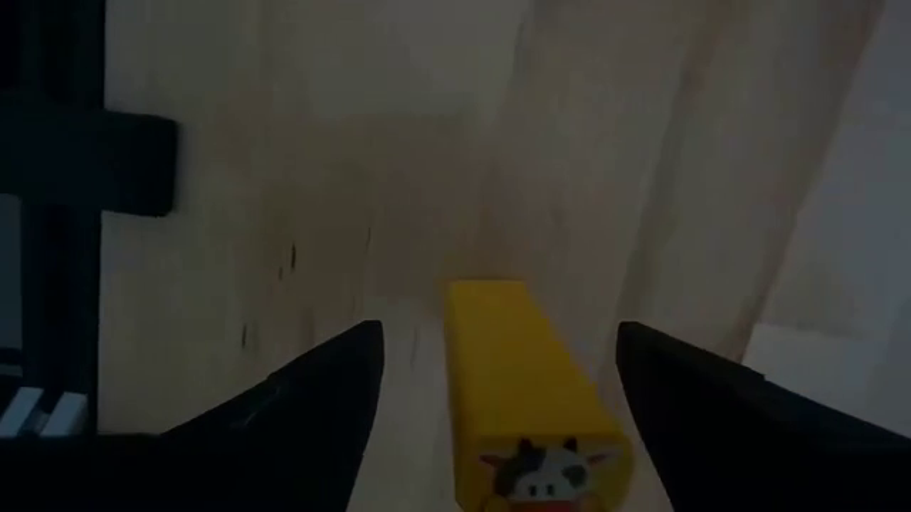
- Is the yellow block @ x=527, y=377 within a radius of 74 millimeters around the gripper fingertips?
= yes
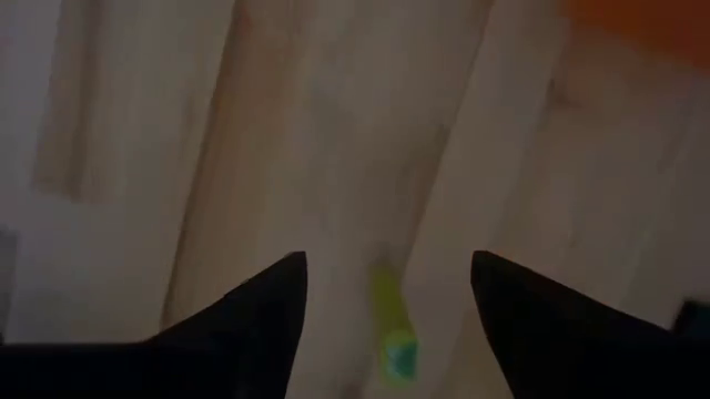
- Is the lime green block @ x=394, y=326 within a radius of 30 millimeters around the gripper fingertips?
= no
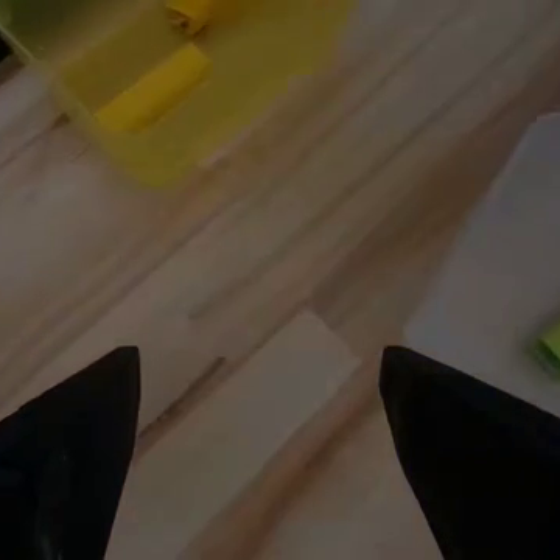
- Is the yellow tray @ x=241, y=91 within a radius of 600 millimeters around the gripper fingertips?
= yes
